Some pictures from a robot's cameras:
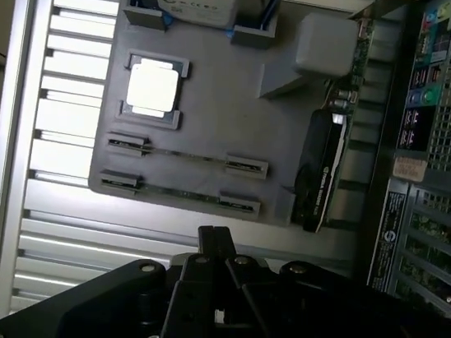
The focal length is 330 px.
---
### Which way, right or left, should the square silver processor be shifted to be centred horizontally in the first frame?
right

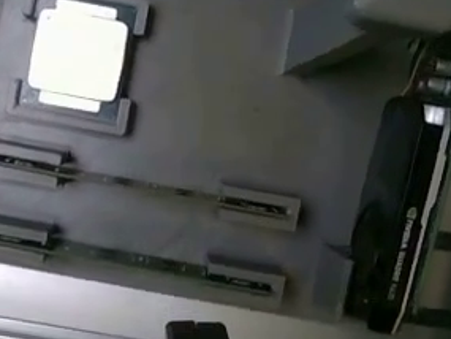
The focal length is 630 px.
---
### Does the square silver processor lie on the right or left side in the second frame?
left

